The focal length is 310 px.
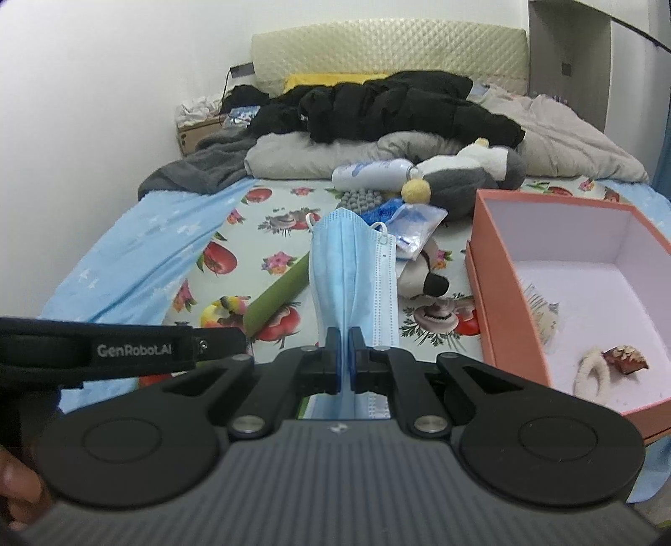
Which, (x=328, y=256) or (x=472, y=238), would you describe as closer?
(x=328, y=256)

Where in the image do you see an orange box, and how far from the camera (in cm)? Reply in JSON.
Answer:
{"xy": [495, 295], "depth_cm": 30.8}

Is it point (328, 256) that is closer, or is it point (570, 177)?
point (328, 256)

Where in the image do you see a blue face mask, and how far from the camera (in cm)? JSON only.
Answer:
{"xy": [353, 276], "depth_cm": 17.2}

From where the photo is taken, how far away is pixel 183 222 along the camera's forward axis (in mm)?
661

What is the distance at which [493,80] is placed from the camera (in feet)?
5.288

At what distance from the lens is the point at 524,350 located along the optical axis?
21.2 centimetres

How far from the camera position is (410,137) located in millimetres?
699

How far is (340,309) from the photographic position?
155 mm

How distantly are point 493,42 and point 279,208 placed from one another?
6.201ft

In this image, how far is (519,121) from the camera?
835mm

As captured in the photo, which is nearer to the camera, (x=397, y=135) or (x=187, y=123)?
(x=397, y=135)

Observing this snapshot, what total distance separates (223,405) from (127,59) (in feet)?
6.260

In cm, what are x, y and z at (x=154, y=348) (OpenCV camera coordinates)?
(-7.0, 3.4, 9.9)

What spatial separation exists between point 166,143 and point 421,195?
170.8 centimetres

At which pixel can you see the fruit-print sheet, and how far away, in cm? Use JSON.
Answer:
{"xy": [276, 227], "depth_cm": 59.7}

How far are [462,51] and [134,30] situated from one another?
197.6cm

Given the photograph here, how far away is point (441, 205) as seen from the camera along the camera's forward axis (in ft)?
1.612

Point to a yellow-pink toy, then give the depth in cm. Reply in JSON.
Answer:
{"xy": [222, 312], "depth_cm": 19.0}

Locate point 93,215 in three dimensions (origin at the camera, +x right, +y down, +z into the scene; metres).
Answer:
(-1.209, -0.218, 1.162)

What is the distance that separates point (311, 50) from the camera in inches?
65.09
